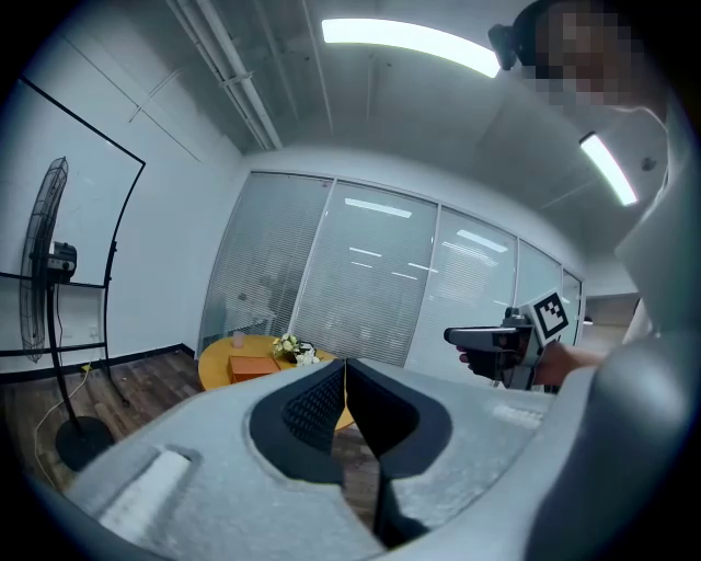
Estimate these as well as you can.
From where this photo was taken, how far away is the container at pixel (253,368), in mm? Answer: About 687 mm from the camera.
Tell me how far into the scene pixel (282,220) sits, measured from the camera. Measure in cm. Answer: Pixel (282,220) sits about 164.9 cm away.
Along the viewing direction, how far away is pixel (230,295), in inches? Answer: Roughly 62.7 in from the viewpoint.
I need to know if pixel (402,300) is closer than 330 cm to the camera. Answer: yes
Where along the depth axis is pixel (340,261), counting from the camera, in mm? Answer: Roughly 1565 mm from the viewpoint.
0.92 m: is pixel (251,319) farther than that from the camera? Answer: yes
